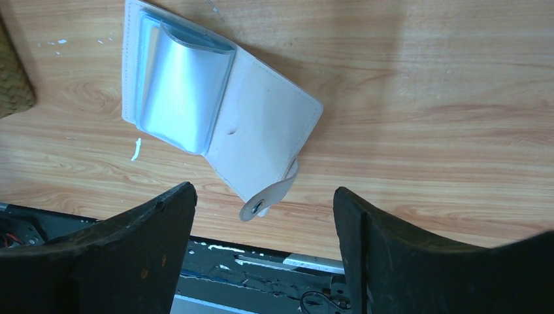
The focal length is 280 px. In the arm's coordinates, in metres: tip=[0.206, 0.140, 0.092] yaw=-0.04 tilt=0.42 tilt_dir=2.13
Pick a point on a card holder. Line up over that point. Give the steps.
Card holder: pixel (208, 99)
Where the gripper would land: (282, 149)
Gap right in the picture ~ -0.060 m
Gap up in the picture ~ 0.024 m
Picture right, in the arm's axes = (cos(yaw), sin(yaw)) = (cos(-0.04), sin(-0.04)) = (0.999, -0.040)
Picture up, in the arm's axes = (-sin(yaw), cos(yaw)) = (0.040, 0.999)
Move = gap right * picture right + gap up * picture up = -0.060 * (0.999, -0.040) + 0.024 * (0.040, 0.999) = (-0.059, 0.026) m
New position = tip + move = (0.206, 0.140) + (-0.059, 0.026) = (0.147, 0.166) m
Length of the move = sqrt((-0.059)**2 + 0.026**2) = 0.064 m
Lined up to begin with (within 0.02 m)? 0.064 >= 0.02, so no
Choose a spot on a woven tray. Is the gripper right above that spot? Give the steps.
Woven tray: pixel (16, 91)
Where the gripper would land: (282, 149)
Gap right in the picture ~ -0.255 m
Gap up in the picture ~ 0.017 m
Picture right, in the arm's axes = (cos(yaw), sin(yaw)) = (cos(-0.04), sin(-0.04)) = (0.999, -0.040)
Picture up, in the arm's axes = (-sin(yaw), cos(yaw)) = (0.040, 0.999)
Move = gap right * picture right + gap up * picture up = -0.255 * (0.999, -0.040) + 0.017 * (0.040, 0.999) = (-0.254, 0.027) m
New position = tip + move = (0.206, 0.140) + (-0.254, 0.027) = (-0.048, 0.167) m
Length of the move = sqrt((-0.254)**2 + 0.027**2) = 0.255 m
Lined up (within 0.02 m)? 0.255 >= 0.02, so no
